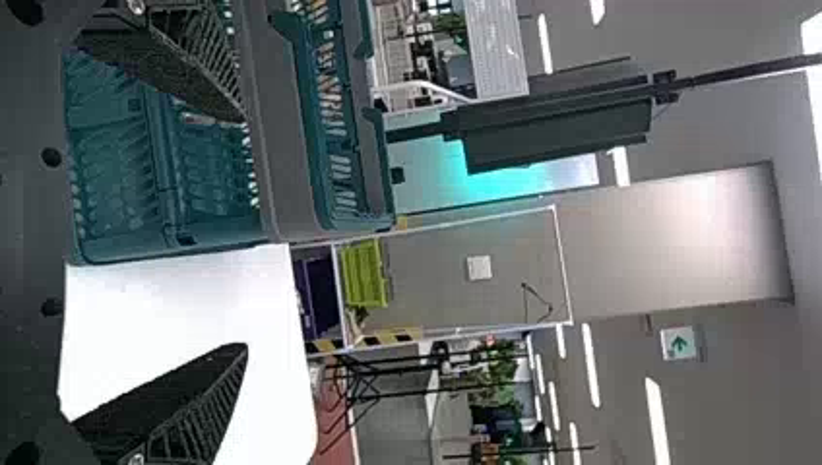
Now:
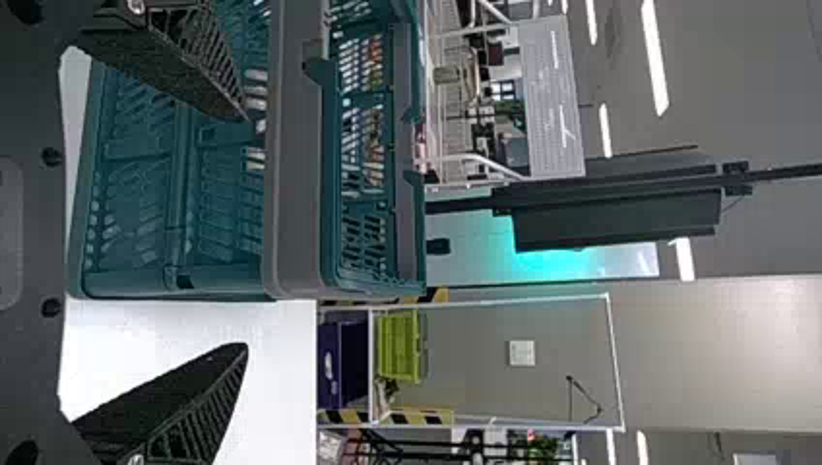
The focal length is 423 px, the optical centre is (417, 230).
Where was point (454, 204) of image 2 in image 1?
[404, 132]
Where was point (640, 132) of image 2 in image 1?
[578, 42]
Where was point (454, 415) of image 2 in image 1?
[422, 331]
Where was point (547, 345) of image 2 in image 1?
[502, 258]
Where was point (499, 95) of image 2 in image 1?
[435, 9]
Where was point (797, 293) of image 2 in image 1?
[715, 188]
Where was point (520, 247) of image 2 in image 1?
[473, 169]
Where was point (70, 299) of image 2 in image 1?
[71, 268]
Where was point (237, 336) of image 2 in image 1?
[224, 283]
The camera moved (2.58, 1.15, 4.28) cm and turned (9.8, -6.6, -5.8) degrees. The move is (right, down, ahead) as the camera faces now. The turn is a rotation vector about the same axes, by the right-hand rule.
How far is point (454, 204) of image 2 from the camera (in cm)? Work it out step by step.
In image 1: (404, 132)
Lens distortion: small
With the camera's turn undone = (404, 132) rotated by (-9.8, 6.6, 5.8) degrees = (459, 207)
Parallax in x = 459 − 454 = 5 px, too small to triangulate
Estimated depth ≈ 160.6 cm
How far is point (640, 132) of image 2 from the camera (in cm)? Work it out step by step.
In image 1: (578, 42)
Lens distortion: small
With the camera's turn undone = (578, 42) rotated by (-9.8, 6.6, 5.8) degrees = (640, 135)
Parallax in y = 135 − 132 = 3 px, too small to triangulate
Estimated depth ≈ 469.0 cm
